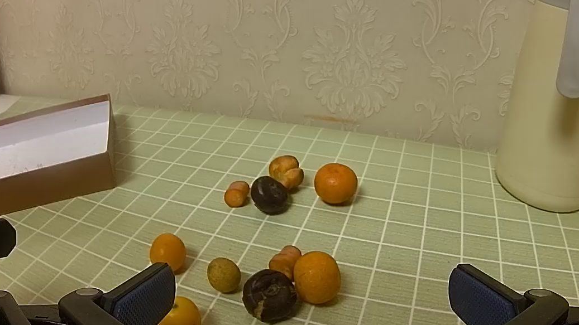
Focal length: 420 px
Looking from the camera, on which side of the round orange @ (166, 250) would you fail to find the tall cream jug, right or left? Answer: Left
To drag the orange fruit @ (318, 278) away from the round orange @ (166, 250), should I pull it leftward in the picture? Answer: No
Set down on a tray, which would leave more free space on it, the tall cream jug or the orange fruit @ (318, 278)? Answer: The orange fruit
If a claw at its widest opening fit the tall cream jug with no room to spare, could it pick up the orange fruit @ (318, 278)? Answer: Yes
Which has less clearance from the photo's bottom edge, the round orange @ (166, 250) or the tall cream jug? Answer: The round orange
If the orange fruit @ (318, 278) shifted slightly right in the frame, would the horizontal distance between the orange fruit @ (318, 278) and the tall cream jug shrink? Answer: Yes
